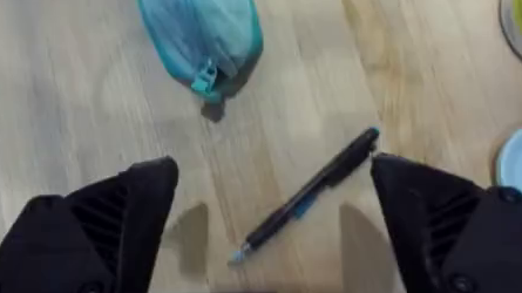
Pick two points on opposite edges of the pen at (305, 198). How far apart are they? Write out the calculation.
Real size ≈ 14.4 cm
Edges: (233, 263), (378, 133)
Size in the image = √((378 - 233)² + (263 - 133)²) = 195 px
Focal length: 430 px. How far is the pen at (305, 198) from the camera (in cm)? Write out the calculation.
Depth = focal length × real size / size in the image = 430 × 14.4 / 195 = 31.8 cm
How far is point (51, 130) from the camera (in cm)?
31.1
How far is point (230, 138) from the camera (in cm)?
32.2
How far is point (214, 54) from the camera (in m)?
0.269
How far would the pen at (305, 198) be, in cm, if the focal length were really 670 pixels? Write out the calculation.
Depth = focal length × real size / size in the image = 670 × 14.4 / 195 = 49.5 cm
